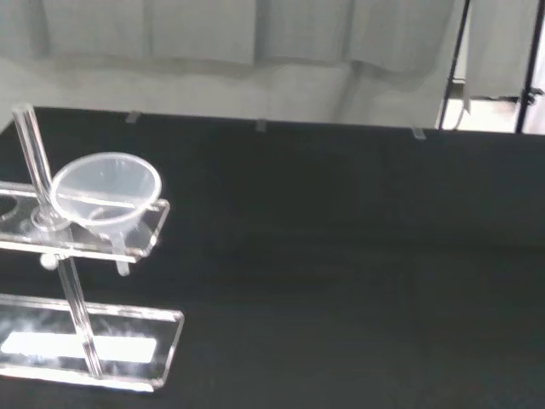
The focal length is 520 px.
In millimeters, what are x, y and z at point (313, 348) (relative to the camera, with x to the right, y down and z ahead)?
(43, 160, 581)

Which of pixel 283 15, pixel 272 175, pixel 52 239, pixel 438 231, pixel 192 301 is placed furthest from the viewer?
pixel 283 15

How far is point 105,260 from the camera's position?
0.678 meters

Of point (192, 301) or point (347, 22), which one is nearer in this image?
point (192, 301)

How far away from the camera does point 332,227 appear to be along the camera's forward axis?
749mm

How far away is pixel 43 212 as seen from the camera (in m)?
0.455

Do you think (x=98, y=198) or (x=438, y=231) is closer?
(x=98, y=198)

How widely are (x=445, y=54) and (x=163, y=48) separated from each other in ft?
2.069

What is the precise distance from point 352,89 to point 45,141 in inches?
27.12

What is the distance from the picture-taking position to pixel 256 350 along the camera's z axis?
576mm

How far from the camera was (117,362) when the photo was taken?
555mm

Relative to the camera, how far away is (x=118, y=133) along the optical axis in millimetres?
930

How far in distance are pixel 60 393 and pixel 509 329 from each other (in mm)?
500

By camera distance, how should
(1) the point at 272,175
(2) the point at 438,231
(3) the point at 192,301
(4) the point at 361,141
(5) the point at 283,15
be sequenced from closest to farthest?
(3) the point at 192,301
(2) the point at 438,231
(1) the point at 272,175
(4) the point at 361,141
(5) the point at 283,15

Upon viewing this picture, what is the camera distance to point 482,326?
24.30 inches

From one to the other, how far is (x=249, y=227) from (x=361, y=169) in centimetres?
24.2

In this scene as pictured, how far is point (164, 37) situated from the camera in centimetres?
112.3

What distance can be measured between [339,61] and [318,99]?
0.338ft

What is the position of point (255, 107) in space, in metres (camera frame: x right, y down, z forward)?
(-0.046, -0.236, 1.256)

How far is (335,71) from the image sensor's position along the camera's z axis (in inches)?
47.57

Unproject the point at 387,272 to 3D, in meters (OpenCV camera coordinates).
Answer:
(0.148, 0.088, 0.682)

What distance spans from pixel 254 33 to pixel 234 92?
15.3cm

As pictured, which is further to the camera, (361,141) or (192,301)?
(361,141)
